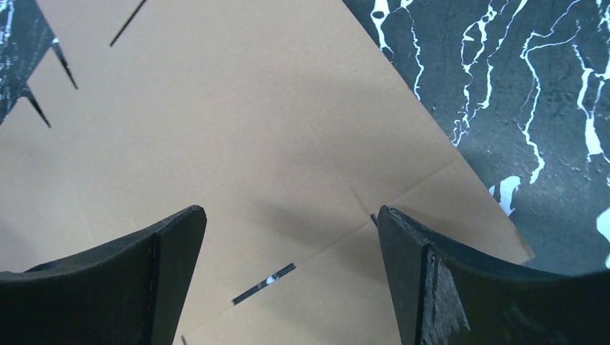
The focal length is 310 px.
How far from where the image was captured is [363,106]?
0.187 m

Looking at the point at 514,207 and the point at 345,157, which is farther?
the point at 345,157

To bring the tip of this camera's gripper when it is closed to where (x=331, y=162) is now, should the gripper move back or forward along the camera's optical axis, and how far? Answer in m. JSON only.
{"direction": "forward", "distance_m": 0.046}

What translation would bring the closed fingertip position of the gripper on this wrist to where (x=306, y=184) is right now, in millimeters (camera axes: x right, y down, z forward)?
(8, -12, 53)

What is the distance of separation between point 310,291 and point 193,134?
147mm

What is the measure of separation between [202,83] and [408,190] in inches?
6.76

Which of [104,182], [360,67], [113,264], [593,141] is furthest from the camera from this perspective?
[104,182]

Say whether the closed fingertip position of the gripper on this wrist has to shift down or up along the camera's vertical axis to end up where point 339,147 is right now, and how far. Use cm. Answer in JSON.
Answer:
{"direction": "up", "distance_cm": 3.5}

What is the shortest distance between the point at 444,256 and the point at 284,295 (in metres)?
0.145

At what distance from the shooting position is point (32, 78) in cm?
34.6

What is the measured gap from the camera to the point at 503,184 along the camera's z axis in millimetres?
156

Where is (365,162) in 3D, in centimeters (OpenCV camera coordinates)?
(3.5, -0.8, 18.6)

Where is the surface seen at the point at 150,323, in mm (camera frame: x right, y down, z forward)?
(-49, 46, 97)

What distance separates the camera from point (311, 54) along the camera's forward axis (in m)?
0.202

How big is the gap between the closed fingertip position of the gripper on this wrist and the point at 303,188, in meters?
0.055

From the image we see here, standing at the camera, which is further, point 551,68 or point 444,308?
point 551,68

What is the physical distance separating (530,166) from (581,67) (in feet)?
0.164

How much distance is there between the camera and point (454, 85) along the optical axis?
167 mm

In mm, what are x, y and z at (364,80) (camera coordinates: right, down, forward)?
(35, -57, 187)

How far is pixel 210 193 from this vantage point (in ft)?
0.770

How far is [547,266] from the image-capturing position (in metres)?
0.148

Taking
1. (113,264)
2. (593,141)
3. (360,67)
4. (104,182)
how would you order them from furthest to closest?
(104,182) → (360,67) → (593,141) → (113,264)

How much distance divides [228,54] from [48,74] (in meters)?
0.242

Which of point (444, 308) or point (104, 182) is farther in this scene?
point (104, 182)

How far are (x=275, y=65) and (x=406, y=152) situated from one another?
0.106 meters

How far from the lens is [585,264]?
0.466 ft

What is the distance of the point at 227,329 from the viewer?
8.89 inches
